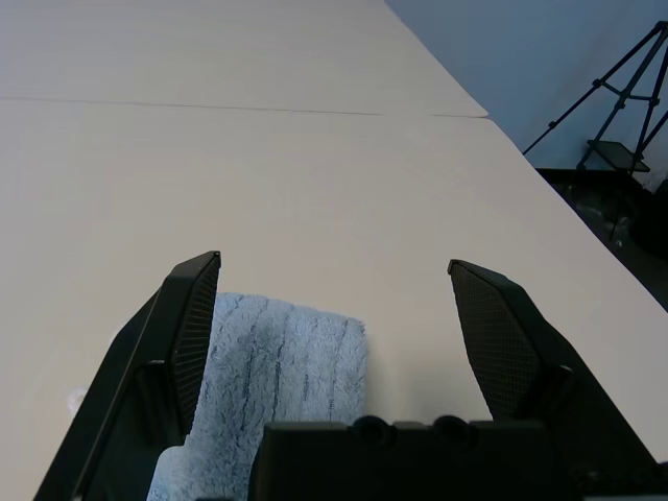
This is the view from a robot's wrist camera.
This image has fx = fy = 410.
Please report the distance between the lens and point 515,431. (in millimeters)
Depth: 65mm.

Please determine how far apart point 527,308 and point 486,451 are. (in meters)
Roughly 0.046m in a straight line.

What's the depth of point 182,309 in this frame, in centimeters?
Point 182,309 sits about 9.1cm away.

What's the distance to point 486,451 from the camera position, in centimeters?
It's roughly 6.2cm from the lens.

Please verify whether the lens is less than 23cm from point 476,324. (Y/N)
Y

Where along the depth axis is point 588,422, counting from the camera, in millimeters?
Close to 76mm.

